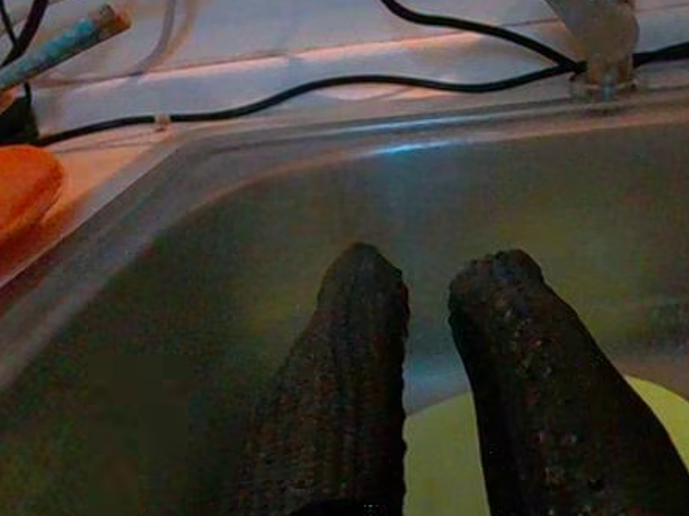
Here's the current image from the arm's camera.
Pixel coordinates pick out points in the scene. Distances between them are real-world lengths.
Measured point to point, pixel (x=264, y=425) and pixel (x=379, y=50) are 37.4 centimeters apart.
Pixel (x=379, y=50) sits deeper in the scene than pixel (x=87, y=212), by 8.9 centimeters.
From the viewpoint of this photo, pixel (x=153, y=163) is 37.2 centimeters away.
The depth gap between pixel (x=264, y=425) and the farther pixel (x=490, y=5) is 31.6 centimeters.
